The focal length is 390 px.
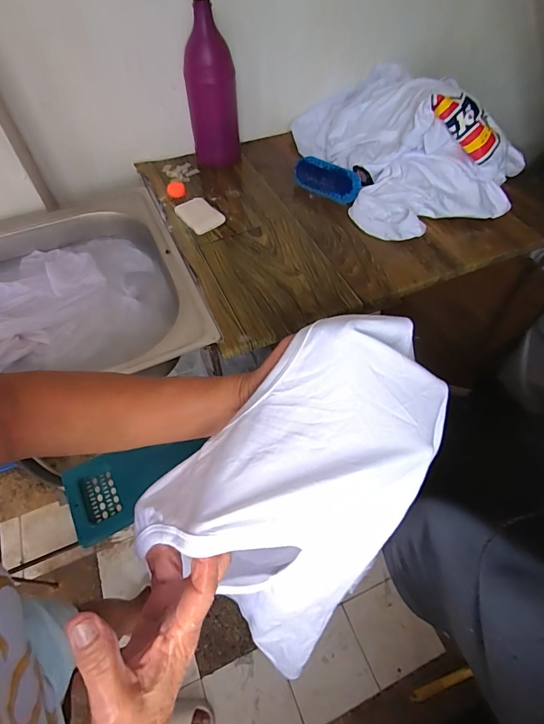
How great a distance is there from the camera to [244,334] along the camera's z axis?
535 millimetres

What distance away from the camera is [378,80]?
30.48 inches

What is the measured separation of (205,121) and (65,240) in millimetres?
335

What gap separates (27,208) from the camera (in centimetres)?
68.3

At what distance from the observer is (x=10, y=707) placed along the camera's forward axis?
0.20m

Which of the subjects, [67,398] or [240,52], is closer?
[67,398]

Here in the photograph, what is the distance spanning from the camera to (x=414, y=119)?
0.62 meters

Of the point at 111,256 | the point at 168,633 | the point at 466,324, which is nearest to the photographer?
the point at 168,633

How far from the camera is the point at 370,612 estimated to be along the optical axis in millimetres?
1051

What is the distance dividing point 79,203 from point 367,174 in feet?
1.77

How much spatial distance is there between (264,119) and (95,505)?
1022mm

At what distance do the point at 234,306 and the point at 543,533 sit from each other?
1.422ft

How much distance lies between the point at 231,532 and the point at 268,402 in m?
0.10

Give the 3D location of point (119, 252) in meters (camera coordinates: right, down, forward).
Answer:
(-0.279, -0.201, 0.706)

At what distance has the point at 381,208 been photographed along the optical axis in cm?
64.7

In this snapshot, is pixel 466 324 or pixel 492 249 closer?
pixel 492 249

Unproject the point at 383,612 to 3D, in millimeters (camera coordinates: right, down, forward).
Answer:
(302, 681, 1053)

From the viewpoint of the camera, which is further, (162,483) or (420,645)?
(420,645)

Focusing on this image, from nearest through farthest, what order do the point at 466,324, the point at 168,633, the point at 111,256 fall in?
the point at 168,633, the point at 111,256, the point at 466,324

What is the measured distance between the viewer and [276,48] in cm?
77.4

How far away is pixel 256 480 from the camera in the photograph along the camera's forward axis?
27.2 cm

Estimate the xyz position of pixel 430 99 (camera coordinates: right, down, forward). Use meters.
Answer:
(0.244, -0.404, 0.594)

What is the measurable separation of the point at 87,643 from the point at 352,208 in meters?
0.67
